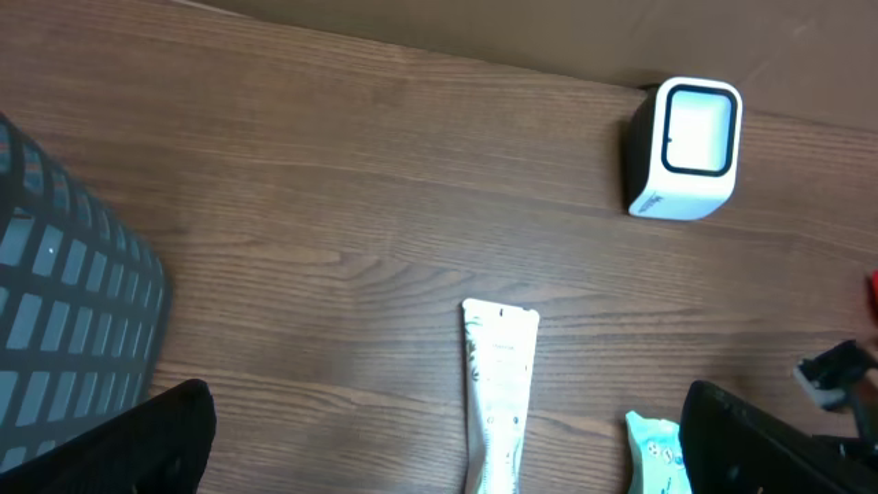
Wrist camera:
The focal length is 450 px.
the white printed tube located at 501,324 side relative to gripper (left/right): right
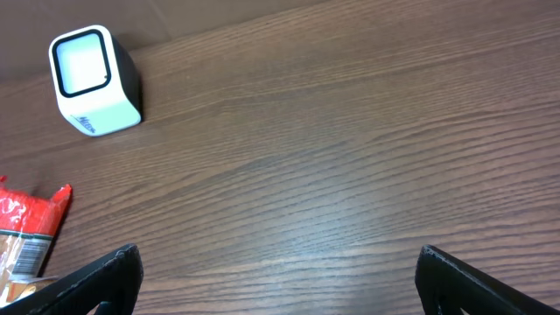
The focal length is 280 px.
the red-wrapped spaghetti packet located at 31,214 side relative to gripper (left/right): left
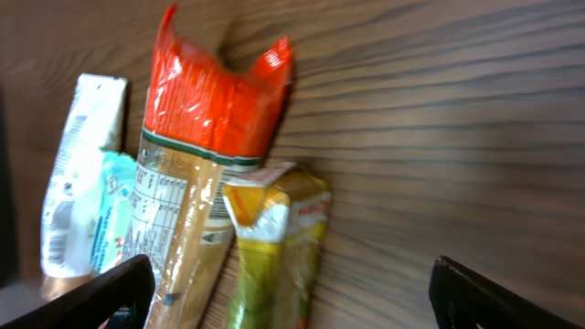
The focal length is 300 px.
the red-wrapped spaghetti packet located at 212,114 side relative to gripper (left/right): left
